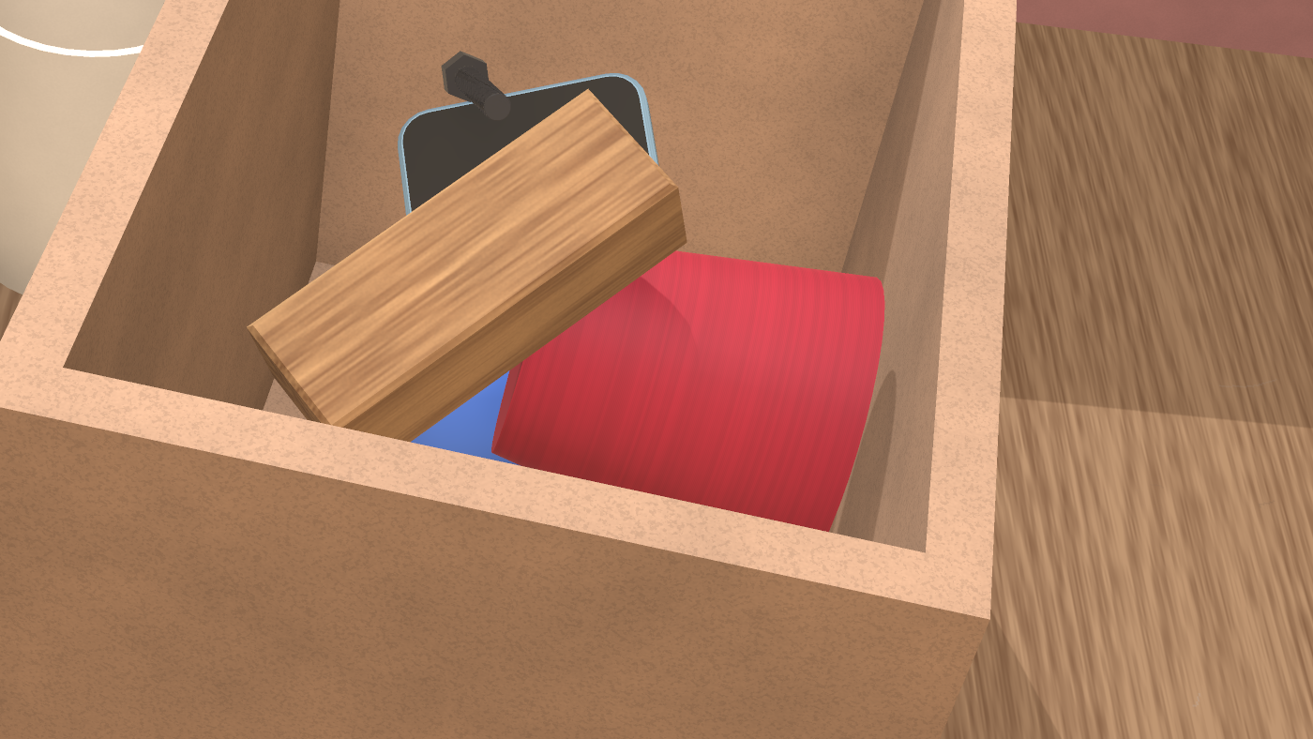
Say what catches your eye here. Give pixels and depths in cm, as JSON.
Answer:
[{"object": "cup", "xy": [708, 387], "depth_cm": 56.2}, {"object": "block", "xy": [475, 278], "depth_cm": 53.7}]

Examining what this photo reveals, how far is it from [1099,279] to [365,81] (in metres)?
0.290

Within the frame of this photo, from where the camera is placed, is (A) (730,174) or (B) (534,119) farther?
(A) (730,174)

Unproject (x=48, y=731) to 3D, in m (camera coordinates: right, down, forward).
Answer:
(-0.134, 0.080, 0.529)

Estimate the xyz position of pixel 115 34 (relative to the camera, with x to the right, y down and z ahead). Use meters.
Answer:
(-0.182, -0.113, 0.804)

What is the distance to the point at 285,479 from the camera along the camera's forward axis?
1.513 feet

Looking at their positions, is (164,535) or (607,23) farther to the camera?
(607,23)

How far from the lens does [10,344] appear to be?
0.470 meters

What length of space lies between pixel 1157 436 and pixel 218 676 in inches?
16.48

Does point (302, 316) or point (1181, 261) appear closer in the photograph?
point (302, 316)

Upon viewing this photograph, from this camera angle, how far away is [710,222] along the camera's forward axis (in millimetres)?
779

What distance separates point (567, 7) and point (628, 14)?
0.061 feet

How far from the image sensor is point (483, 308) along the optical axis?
534mm

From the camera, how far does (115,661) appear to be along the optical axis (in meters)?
0.509

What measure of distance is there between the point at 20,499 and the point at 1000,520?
1.291ft

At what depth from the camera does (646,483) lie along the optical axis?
0.573m

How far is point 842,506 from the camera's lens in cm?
63.4

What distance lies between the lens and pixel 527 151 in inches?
21.66
